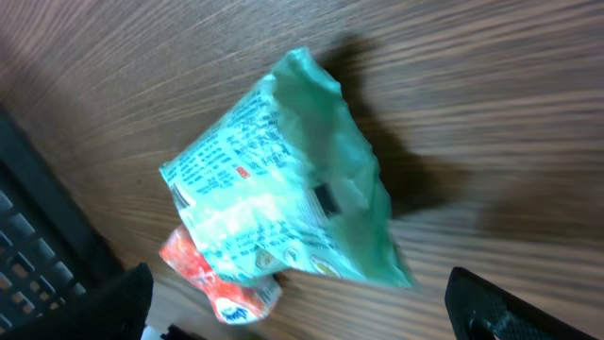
**Tell me how far into the scene the surface at (149, 219) sits, measured from the camera. [cm] Answer in JSON.**
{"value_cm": 26.3}

**Estimate how far from the lens the surface at (470, 197) is. [cm] Answer in JSON.**
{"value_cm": 10.1}

**How far into the scene is the surface at (512, 146), counting from the camera, in cm? Answer in JSON.**
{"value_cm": 8.7}

**What's the distance from my viewpoint to the surface at (396, 42), in cm? Answer in JSON.**
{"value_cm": 8.9}

**How far away from the viewer does the surface at (553, 44) sit, in cm? Answer in JSON.**
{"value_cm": 7.1}

